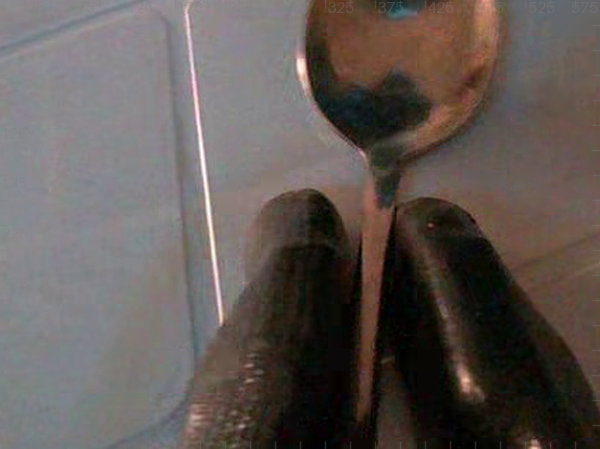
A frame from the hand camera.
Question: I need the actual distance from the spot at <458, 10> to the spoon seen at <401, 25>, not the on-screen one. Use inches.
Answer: 0.5 inches

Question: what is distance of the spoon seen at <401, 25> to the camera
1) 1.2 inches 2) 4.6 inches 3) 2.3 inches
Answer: 2

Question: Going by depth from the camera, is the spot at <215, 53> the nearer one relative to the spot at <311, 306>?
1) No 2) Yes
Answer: 1

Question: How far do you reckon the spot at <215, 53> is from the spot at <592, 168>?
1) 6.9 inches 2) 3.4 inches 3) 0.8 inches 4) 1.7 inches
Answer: 2

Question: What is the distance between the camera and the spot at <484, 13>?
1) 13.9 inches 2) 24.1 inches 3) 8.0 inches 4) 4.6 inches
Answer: 4

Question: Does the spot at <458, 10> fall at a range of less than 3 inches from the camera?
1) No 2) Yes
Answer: 1

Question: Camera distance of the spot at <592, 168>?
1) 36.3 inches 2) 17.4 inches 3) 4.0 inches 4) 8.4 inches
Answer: 3

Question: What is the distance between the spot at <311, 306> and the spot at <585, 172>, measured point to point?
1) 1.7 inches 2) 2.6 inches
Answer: 2

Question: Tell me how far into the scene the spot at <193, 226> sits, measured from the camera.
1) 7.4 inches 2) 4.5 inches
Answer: 2

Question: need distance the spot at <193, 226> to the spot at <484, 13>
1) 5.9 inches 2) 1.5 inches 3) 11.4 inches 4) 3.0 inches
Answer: 4

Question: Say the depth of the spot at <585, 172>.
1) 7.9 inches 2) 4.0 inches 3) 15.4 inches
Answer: 2

